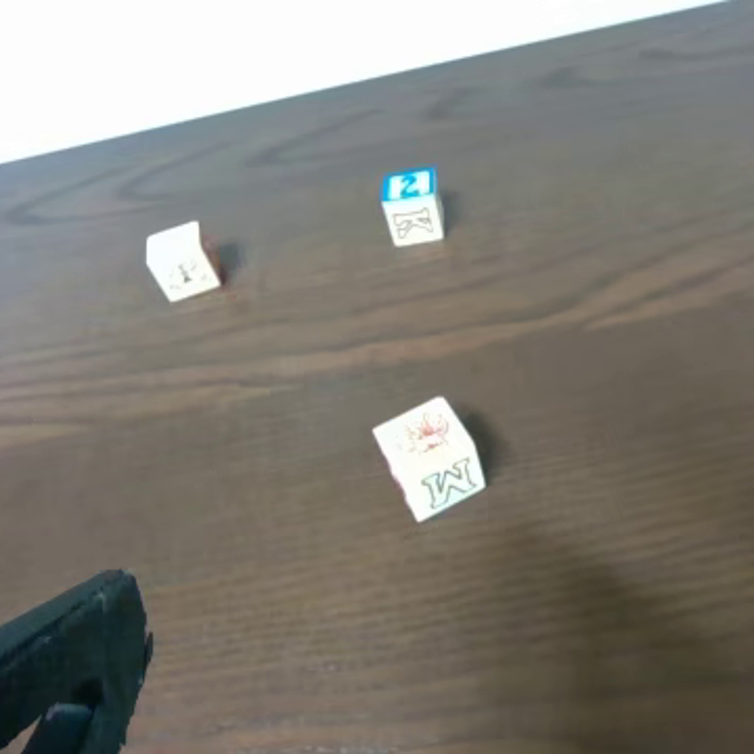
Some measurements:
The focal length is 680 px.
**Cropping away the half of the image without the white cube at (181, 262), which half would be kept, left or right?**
left

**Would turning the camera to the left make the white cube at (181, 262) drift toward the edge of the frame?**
no

